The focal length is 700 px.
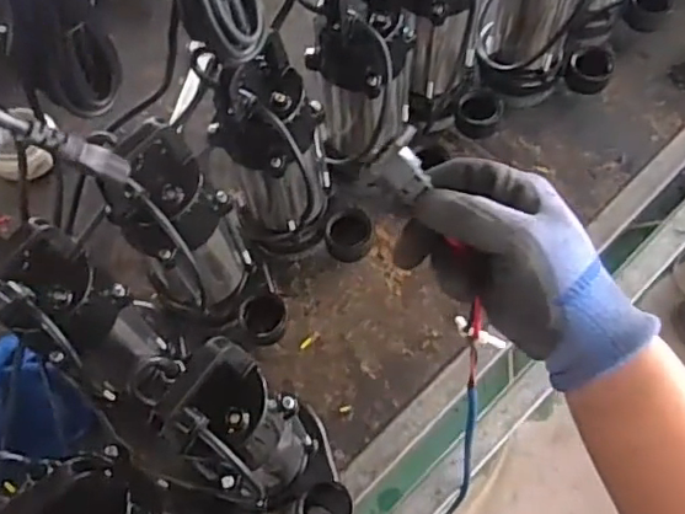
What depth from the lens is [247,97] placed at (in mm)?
612

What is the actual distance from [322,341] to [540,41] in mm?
444

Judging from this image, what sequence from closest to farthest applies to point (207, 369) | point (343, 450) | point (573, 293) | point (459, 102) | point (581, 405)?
1. point (573, 293)
2. point (581, 405)
3. point (207, 369)
4. point (343, 450)
5. point (459, 102)

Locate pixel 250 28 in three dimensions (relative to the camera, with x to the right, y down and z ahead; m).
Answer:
(-0.068, -0.168, 0.512)

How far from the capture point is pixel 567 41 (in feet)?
2.978

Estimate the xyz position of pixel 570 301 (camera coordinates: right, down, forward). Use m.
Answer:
(0.122, 0.024, 0.372)

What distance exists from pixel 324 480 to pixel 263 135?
34.0 centimetres

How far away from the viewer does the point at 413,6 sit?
0.733m

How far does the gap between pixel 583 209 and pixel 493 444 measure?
321 millimetres

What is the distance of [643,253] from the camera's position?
854 mm

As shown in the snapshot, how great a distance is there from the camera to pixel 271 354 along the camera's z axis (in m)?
0.792

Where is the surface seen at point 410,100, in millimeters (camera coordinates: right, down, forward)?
(82, -189, 840)

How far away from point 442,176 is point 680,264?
4.737 feet

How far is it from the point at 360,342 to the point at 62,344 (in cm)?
35.0

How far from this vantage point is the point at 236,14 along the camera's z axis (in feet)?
1.623

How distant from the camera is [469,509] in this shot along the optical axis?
1457 millimetres

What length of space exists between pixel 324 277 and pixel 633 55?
0.552m

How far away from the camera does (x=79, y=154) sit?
14.36 inches

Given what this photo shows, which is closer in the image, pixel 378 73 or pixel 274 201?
pixel 378 73

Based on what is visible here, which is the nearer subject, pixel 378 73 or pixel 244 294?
pixel 378 73

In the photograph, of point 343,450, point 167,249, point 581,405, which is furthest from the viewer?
point 343,450

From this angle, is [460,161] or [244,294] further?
[244,294]

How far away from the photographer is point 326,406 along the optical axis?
2.546 feet
